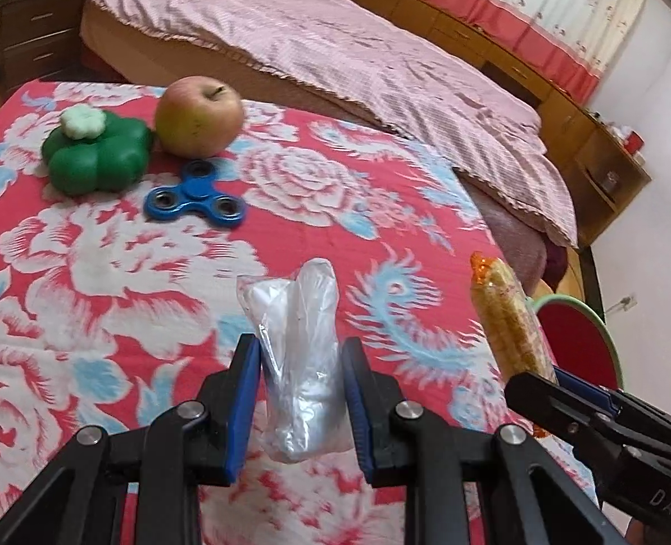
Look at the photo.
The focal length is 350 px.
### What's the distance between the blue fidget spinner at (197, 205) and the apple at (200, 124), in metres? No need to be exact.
0.06

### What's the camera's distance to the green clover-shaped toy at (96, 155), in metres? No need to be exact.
0.19

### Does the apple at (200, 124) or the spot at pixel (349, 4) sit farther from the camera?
spot at pixel (349, 4)

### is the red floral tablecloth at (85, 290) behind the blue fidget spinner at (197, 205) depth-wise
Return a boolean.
false

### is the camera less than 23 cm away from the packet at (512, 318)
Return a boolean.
true

